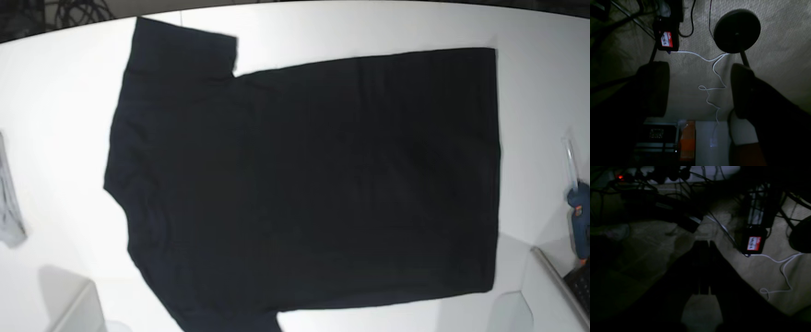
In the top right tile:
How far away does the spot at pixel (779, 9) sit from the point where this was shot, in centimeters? 55.4 centimeters.
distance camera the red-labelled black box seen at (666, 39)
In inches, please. 23.2 inches.
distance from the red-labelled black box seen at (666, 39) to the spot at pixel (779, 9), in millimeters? 517 millimeters.
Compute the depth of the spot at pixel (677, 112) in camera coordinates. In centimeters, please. 137.8 centimeters.
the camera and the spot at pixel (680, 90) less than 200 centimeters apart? Yes.
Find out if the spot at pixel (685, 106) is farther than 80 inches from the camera No.
